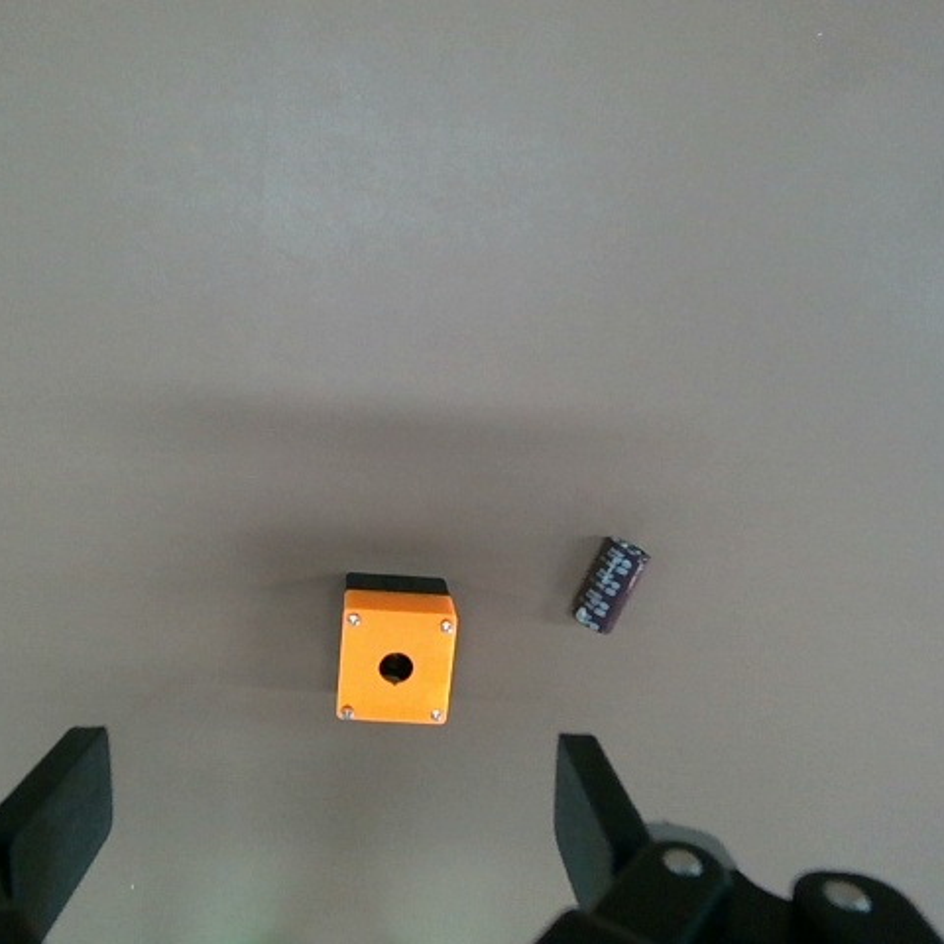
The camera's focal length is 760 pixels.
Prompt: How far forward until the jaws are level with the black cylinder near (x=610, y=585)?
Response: 0.35 m

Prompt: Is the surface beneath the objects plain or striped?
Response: Plain

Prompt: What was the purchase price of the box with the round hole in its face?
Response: The purchase price of the box cannot be determined from the photo.

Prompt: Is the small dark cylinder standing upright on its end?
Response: No, the small dark cylinder is lying on its side.

